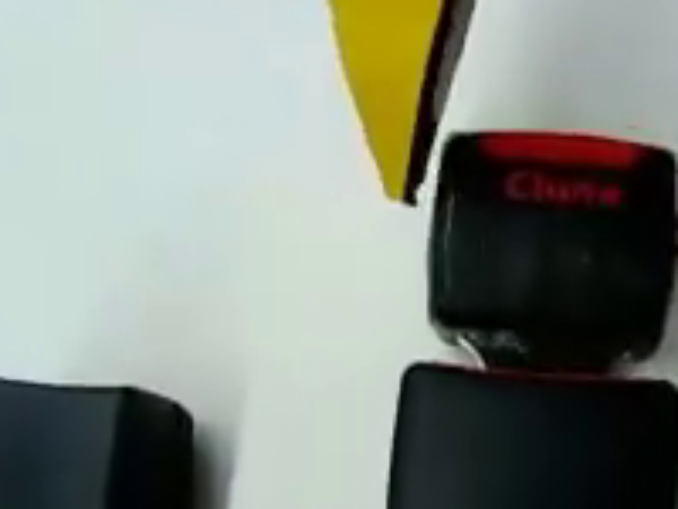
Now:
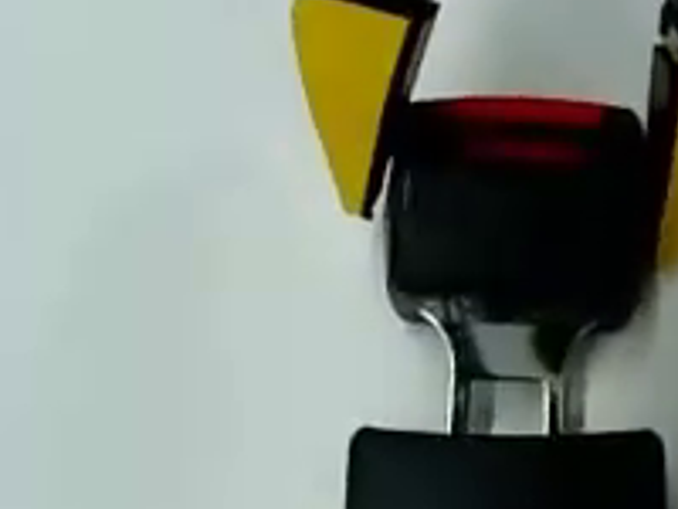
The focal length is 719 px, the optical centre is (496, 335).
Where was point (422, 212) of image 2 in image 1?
moved
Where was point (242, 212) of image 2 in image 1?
[7, 221]
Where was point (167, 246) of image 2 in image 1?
out of view
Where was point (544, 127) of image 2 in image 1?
moved
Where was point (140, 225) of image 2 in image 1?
out of view
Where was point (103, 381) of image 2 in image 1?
out of view
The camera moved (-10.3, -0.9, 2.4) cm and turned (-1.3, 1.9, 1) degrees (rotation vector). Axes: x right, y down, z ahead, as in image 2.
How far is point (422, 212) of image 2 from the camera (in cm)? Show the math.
In image 1: it moved, so can't triangulate
Depth by eye ≈ 13.1 cm
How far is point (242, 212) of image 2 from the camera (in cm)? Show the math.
In image 1: (7, 221)
Lens distortion: too large to triangulate
Depth by eye ≈ 15.9 cm
